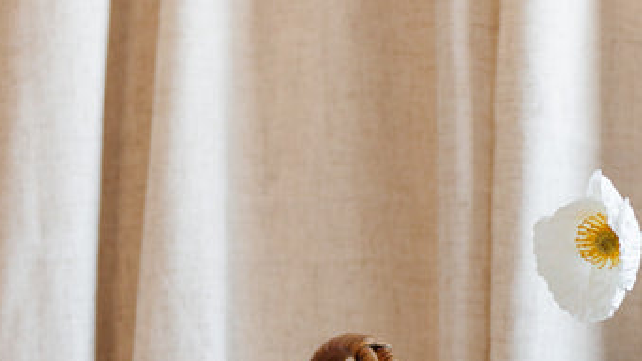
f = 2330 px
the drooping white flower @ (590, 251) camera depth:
1.22 metres.
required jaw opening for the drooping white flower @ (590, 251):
0.08 metres.
